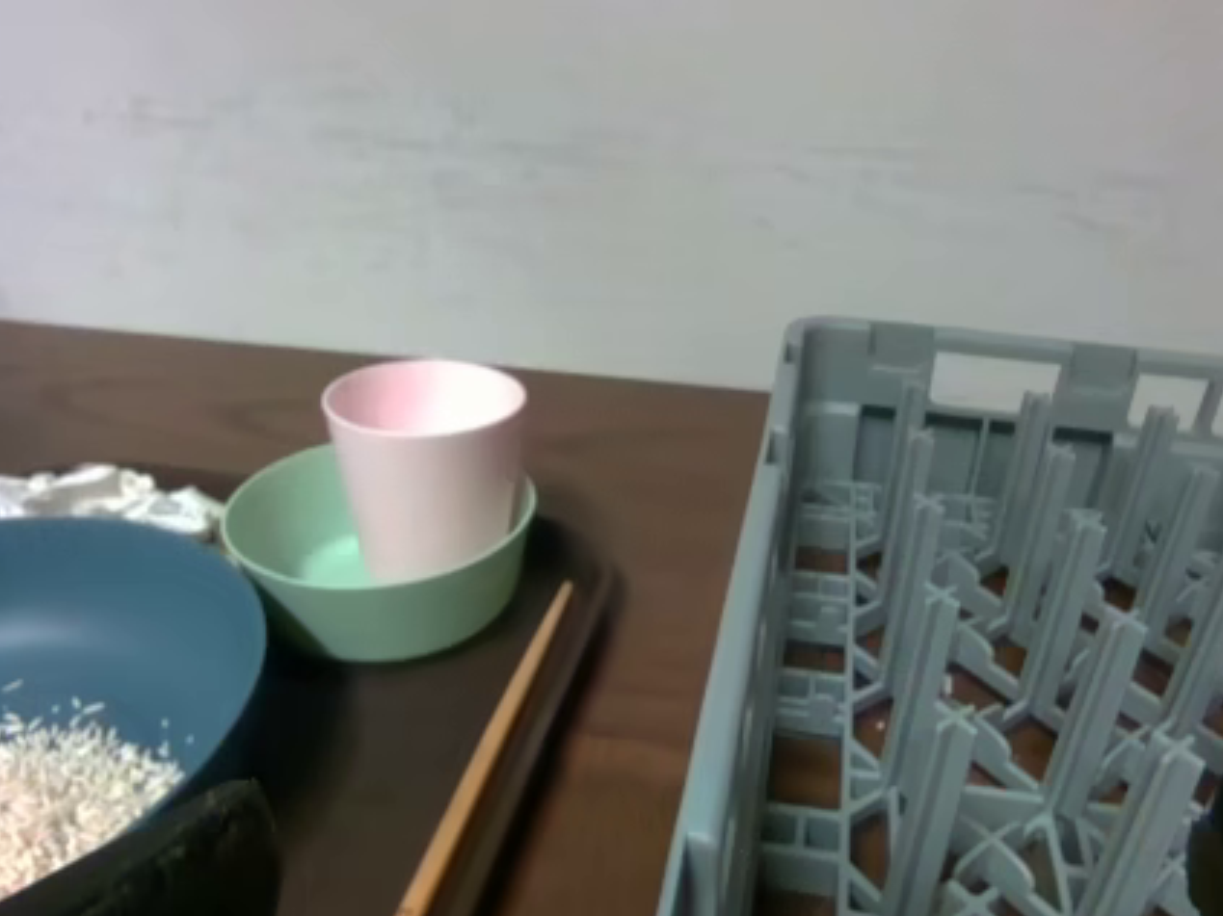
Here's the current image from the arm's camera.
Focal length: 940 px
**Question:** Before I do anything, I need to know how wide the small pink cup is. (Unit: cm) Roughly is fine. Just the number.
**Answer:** 7

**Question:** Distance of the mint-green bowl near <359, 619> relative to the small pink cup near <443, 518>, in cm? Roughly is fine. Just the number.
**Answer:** 5

